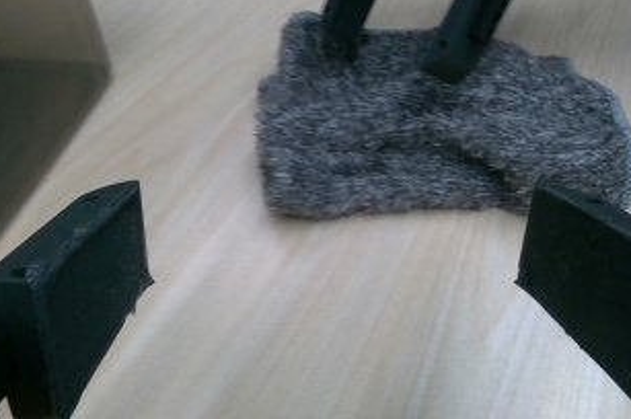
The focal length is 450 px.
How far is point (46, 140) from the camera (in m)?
0.24
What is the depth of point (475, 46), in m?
0.17
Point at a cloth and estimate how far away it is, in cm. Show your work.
Pixel: (434, 142)
Opposite edges: (257, 115), (625, 115)
Apparent size = 625 - 257 = 368 px
Actual size ≈ 15.9 cm
Depth = focal length · actual size / apparent size = 450 · 15.9 / 368 = 19.4 cm
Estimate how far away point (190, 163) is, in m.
0.24
